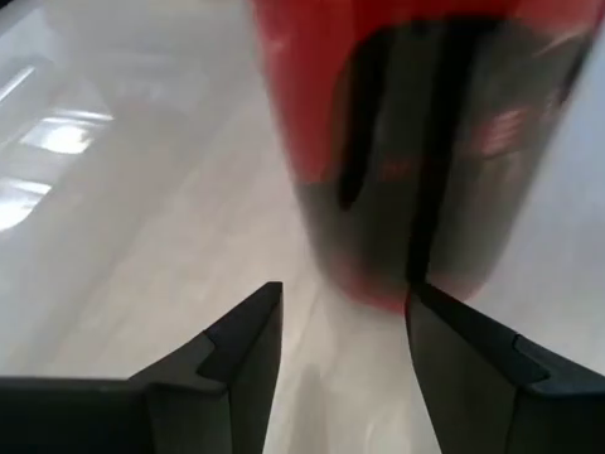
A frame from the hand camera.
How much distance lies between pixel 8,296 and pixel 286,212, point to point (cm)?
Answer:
11.9
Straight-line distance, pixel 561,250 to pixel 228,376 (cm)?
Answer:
12.8
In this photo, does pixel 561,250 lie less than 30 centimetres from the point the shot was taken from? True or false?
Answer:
true
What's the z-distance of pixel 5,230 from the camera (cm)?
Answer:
18.6
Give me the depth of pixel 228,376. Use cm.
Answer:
6.0
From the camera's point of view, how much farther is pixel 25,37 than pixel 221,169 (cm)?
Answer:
12.0
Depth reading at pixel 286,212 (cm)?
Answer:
16.8
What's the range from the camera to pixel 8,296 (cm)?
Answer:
16.3
